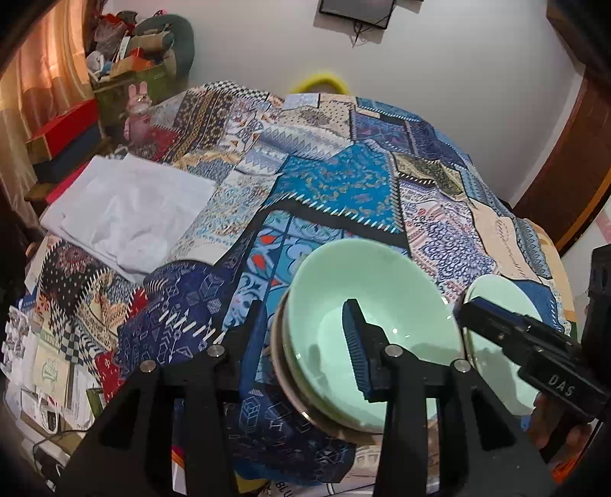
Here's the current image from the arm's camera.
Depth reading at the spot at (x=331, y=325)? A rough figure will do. about 0.16 metres
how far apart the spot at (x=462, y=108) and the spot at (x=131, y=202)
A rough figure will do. about 1.83 metres
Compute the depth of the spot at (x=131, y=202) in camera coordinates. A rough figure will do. about 0.38 metres
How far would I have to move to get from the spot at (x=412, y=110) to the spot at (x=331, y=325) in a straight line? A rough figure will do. about 1.58 metres
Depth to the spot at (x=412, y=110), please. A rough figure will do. about 1.23 metres
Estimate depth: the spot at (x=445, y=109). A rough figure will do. about 1.17 metres
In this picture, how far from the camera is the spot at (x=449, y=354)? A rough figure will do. about 0.14 metres
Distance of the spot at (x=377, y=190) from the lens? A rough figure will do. about 0.36 metres
